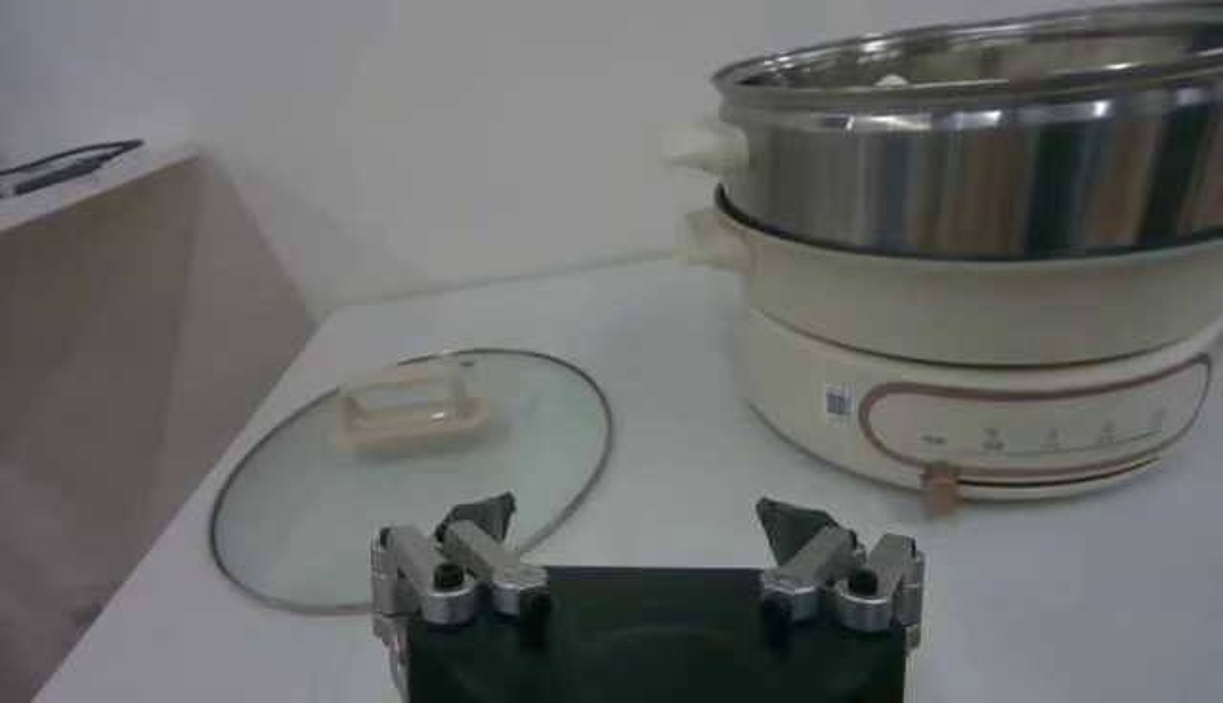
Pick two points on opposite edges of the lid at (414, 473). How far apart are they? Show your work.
Physical size ~ 27.9 cm
Opposite edges: (211, 547), (607, 404)
Size in the image = sqrt((607 - 211)**2 + (547 - 404)**2) = 421 px
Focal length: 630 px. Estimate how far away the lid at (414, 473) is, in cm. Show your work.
Depth = focal length * physical size / size in the image = 630 * 27.9 / 421 = 41.8 cm
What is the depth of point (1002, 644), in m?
0.281
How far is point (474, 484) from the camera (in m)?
0.423
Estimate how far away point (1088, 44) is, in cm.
41.0
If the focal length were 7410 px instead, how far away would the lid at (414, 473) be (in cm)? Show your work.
Depth = focal length * physical size / size in the image = 7410 * 27.9 / 421 = 491.1 cm
